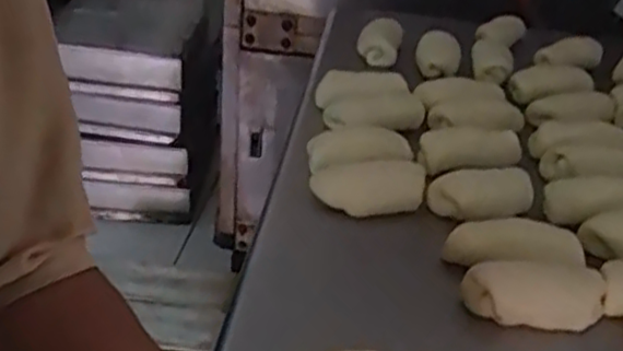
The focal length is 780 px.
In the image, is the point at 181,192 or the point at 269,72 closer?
the point at 269,72

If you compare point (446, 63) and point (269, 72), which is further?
point (269, 72)

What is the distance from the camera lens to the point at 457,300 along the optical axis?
651mm

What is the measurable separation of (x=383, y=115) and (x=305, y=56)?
2.440ft

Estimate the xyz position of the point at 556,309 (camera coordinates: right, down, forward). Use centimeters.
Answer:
(19.7, 10.8, 62.0)

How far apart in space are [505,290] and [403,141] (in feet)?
0.807

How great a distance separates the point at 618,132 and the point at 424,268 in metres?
0.370

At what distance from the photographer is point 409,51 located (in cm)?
106.2

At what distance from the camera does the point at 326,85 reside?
3.128ft

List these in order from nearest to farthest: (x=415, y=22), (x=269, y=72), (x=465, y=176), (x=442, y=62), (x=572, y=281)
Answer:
(x=572, y=281) → (x=465, y=176) → (x=442, y=62) → (x=415, y=22) → (x=269, y=72)

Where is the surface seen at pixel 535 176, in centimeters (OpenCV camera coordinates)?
(23.4, 0.1, 80.8)

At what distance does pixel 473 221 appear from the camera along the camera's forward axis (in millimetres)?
715

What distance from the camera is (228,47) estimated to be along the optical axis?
1.687m

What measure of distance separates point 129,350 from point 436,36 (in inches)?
32.77

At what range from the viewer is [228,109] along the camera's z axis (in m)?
1.760

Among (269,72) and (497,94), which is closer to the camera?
(497,94)

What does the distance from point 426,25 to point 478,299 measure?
604mm

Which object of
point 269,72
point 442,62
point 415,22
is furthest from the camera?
point 269,72

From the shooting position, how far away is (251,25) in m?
1.661

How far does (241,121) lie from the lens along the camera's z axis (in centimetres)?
179.5

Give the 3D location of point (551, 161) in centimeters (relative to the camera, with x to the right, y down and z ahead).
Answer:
(25.9, -1.5, 83.3)

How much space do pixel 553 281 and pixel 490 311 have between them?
0.190 ft

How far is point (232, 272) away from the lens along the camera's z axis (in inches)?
82.50
